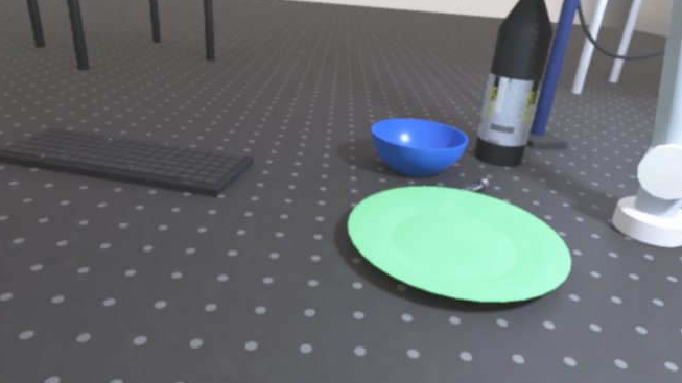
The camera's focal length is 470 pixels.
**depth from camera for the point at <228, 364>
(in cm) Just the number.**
37.9

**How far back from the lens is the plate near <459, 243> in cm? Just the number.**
56.6

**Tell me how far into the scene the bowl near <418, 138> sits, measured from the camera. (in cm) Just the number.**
83.8

